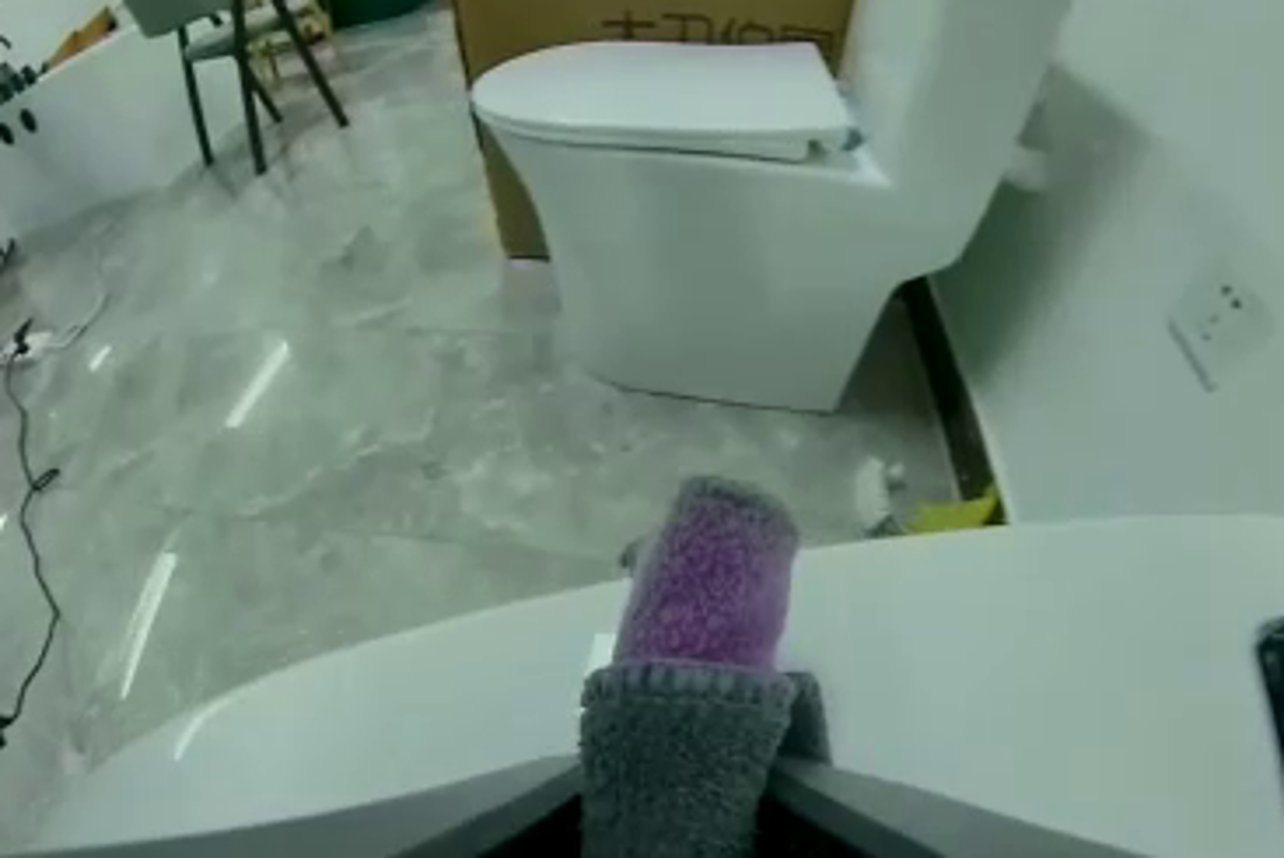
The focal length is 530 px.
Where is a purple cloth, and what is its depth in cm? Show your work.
Location: (715, 576)
Endpoints: (640, 567), (789, 590)
Size in the image = √((789 − 640)² + (590 − 567)²) = 151 px
True size ≈ 2.8 cm
Depth = focal length × true size / size in the image = 530 × 2.8 / 151 = 9.8 cm
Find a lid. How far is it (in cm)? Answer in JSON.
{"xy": [652, 96], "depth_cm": 49.5}
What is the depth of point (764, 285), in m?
0.62
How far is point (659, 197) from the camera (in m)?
0.53
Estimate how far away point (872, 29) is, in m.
0.48
